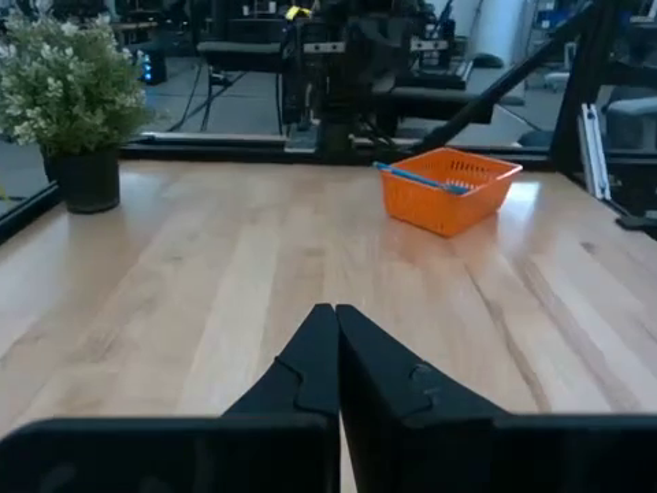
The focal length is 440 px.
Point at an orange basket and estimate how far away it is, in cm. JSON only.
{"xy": [422, 204], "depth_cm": 49.9}
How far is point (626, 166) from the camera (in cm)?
68.8
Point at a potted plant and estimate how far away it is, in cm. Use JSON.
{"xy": [66, 104], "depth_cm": 44.9}
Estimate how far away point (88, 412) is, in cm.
27.8
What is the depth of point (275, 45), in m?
1.072
